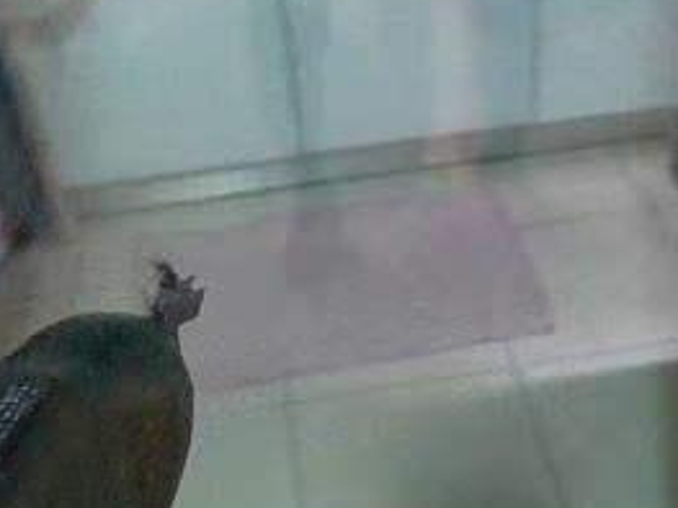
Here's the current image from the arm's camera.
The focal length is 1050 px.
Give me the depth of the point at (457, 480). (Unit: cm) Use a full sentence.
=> Looking through the camera, the point at (457, 480) is about 80.6 cm away.
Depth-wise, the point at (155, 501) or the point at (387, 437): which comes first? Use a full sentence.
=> Weighing the point at (155, 501) against the point at (387, 437) for camera distance, the nearer is the point at (155, 501).
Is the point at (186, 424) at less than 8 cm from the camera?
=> No
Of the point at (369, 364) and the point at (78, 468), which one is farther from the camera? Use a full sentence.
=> Checking the point at (78, 468) against the point at (369, 364), the farther from the camera turns out to be the point at (369, 364).
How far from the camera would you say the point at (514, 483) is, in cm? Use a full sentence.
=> The estimated depth of the point at (514, 483) from the camera is 80.5 cm.
